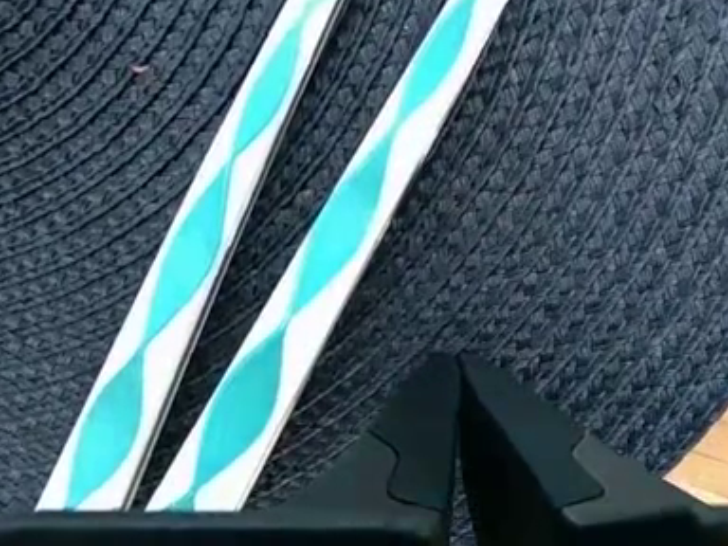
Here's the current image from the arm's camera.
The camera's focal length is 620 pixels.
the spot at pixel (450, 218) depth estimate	10cm
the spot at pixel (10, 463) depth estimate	12cm
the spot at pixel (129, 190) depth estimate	12cm
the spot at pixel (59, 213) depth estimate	12cm
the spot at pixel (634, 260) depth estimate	10cm
